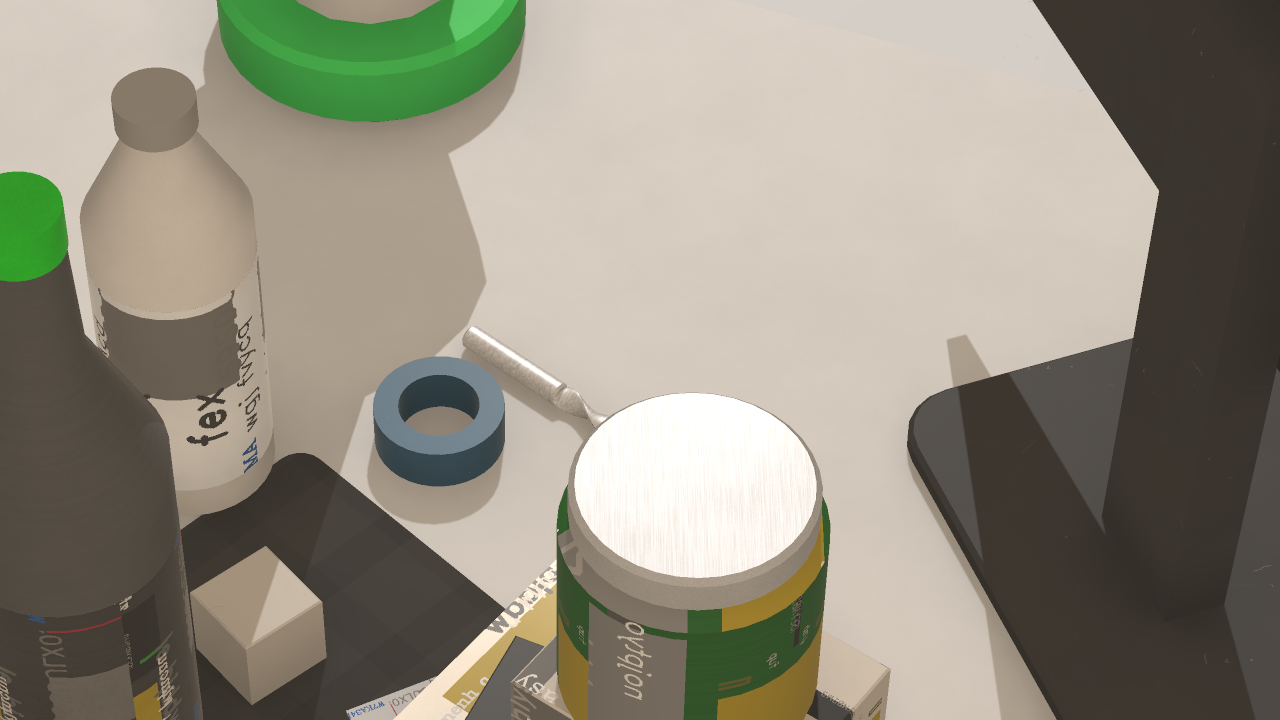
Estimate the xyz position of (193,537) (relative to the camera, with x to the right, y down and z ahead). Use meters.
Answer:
(-0.172, 0.068, 1.377)

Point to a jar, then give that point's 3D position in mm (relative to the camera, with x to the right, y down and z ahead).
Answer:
[691, 565], at (15, 61, 1068)

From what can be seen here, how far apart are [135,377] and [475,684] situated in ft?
0.577

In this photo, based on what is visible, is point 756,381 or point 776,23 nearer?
point 756,381

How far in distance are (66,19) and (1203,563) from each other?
572 mm

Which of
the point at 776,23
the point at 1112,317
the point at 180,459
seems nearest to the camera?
the point at 180,459

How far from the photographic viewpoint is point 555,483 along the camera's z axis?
140.0 cm

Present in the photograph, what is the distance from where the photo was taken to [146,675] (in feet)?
3.937

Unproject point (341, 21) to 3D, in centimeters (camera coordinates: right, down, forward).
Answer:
(-12.8, -14.5, 152.7)

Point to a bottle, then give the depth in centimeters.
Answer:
(182, 290), 129.2 centimeters

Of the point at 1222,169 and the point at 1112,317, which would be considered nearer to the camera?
the point at 1222,169

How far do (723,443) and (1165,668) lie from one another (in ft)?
0.986

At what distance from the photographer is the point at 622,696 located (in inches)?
43.65

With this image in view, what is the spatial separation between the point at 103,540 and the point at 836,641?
24.1 cm

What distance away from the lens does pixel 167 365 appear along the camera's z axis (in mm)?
1320

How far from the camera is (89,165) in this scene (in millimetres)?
1515

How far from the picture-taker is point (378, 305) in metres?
1.463

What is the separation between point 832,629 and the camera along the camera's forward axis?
1.354m

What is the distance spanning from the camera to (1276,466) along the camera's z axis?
1400mm
